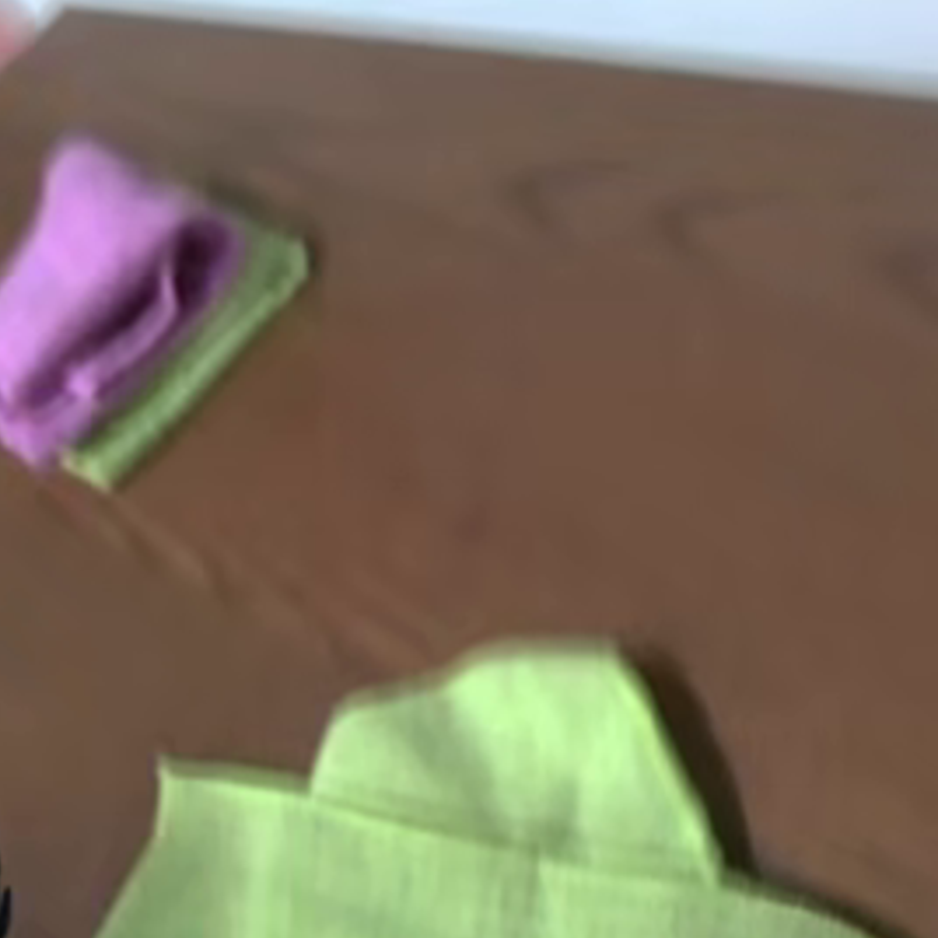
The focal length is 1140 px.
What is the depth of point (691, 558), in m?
0.428
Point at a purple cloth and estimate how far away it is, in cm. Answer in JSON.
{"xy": [124, 264], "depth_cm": 53.9}
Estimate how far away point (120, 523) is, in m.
0.545
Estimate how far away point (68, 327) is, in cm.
53.1
